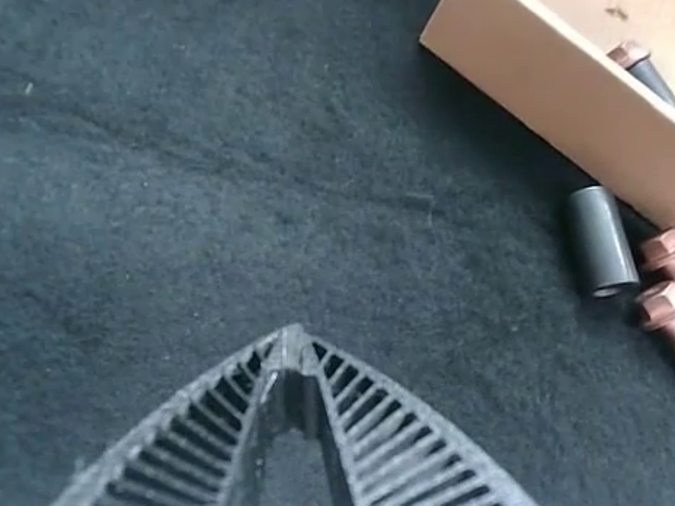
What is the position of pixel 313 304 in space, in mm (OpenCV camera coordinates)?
(-6, 14, 177)

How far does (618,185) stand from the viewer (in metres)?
0.214

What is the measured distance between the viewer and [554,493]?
180mm

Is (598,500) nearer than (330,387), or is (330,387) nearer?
(330,387)

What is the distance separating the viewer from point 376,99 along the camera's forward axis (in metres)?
0.211

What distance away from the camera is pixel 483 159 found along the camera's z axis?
0.215 m

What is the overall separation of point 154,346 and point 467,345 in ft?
0.282

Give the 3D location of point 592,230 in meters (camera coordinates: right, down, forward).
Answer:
(0.079, -0.007, 0.203)

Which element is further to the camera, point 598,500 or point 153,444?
point 598,500

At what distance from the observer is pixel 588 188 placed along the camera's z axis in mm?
208

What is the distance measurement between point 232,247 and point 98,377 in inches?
1.81

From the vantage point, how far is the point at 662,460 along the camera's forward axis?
7.68 inches

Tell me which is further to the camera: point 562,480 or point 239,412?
point 562,480

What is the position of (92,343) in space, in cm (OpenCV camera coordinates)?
(-5.7, 2.1, 15.6)

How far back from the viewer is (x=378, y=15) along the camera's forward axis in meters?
0.226

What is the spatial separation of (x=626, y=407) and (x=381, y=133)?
112 millimetres

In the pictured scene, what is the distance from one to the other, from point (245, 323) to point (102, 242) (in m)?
0.040

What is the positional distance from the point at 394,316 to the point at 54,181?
95mm

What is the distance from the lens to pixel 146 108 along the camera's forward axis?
18.5cm

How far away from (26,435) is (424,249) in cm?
11.3

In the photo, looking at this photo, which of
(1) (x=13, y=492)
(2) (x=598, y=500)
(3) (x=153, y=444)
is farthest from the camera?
(2) (x=598, y=500)

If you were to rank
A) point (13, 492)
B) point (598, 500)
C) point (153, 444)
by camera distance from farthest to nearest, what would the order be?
point (598, 500) → point (13, 492) → point (153, 444)

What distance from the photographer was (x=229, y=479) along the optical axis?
9.1cm
